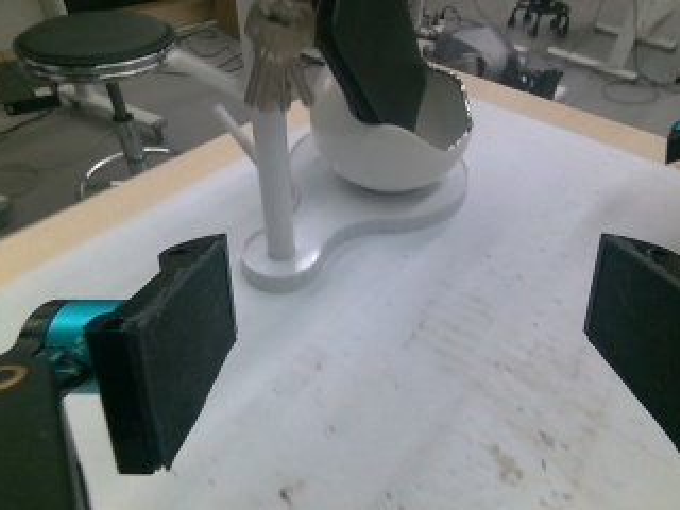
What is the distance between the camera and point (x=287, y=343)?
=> 0.296 m from the camera.
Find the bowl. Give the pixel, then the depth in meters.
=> (x=387, y=149), 0.335 m
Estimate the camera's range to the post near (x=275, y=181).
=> 0.292 m or so.
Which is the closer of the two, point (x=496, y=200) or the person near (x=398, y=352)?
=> I can't see the person here.
